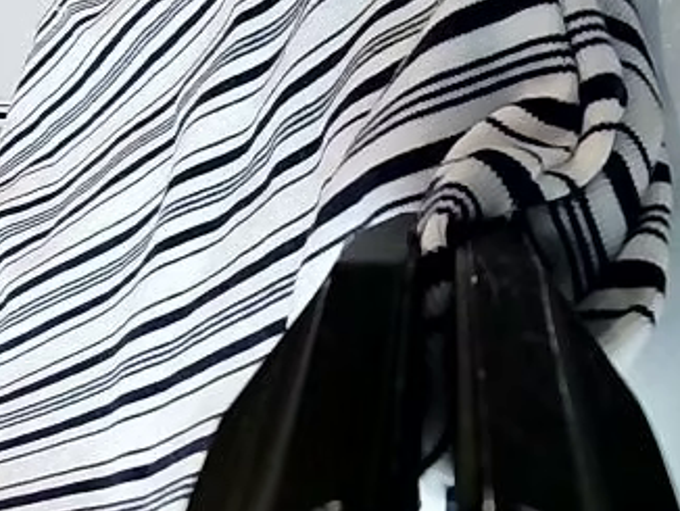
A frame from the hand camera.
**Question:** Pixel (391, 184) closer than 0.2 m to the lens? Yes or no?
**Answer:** yes

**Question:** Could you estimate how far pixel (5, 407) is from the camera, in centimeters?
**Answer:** 30.2 cm

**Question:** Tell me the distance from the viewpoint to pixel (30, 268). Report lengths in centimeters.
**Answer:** 32.2 cm

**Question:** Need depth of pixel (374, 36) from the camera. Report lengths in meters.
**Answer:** 0.166 m

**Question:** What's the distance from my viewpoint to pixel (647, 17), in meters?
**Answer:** 0.117 m

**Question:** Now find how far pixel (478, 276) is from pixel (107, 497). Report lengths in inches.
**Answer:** 7.5 in

